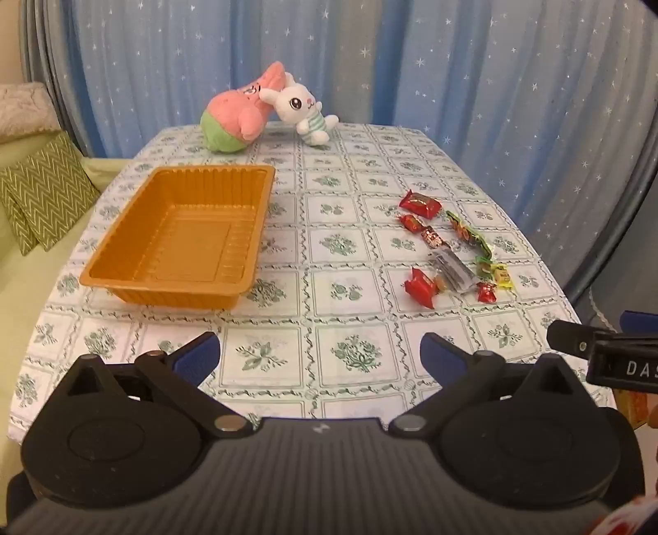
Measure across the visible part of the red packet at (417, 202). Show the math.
Physical size ≈ 6.6 cm
Edges: (403, 197), (438, 211)
Size in pixels = √((438 − 403)² + (211 − 197)²) = 38 px
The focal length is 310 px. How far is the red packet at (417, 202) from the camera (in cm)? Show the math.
Depth = focal length × physical size / size in pixels = 310 × 6.6 / 38 = 53.8 cm
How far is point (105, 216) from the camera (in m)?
0.455
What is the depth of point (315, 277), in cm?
39.8
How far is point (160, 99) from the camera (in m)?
0.932
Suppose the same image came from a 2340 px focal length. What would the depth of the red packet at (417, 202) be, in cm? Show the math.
Depth = focal length × physical size / size in pixels = 2340 × 6.6 / 38 = 406.4 cm
